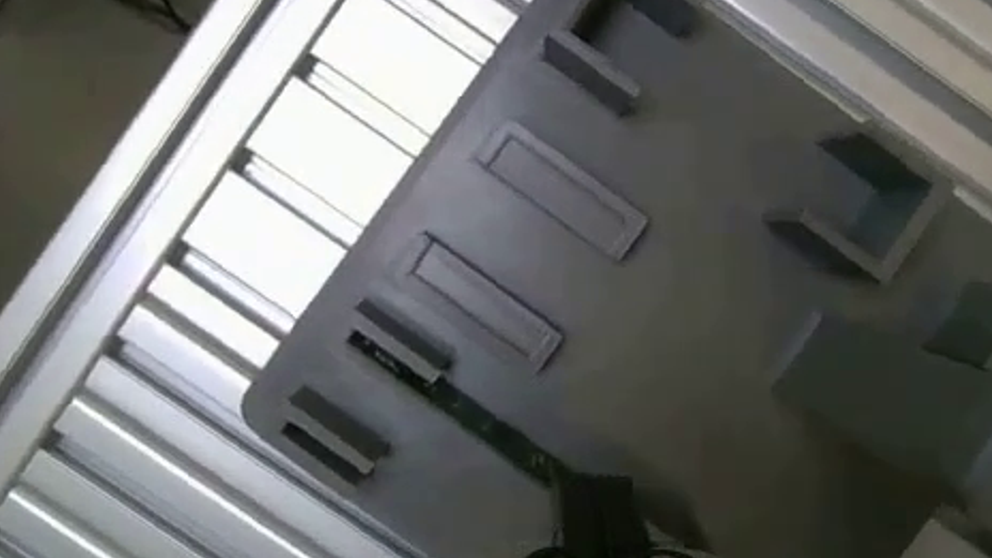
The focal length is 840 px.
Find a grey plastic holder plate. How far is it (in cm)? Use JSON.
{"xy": [638, 210], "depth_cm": 28.2}
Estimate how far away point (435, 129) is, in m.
0.292
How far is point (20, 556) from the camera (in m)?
0.299
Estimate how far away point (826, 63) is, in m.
0.293
